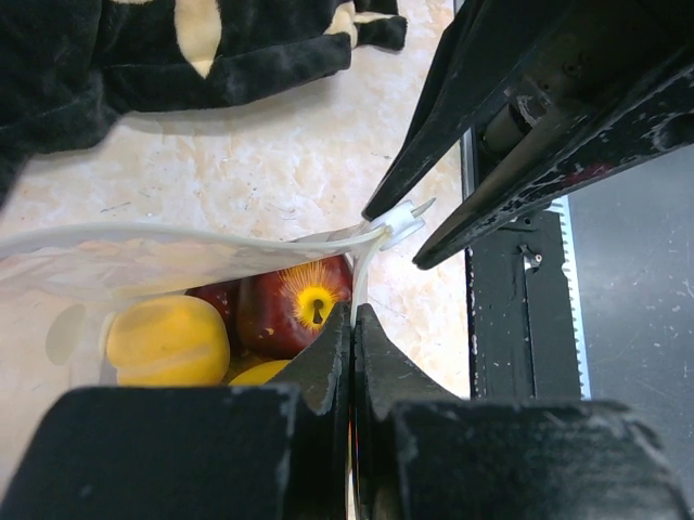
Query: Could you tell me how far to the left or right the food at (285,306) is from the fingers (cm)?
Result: 3.6 to the left
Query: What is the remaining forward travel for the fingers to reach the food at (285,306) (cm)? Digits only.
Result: 4.1
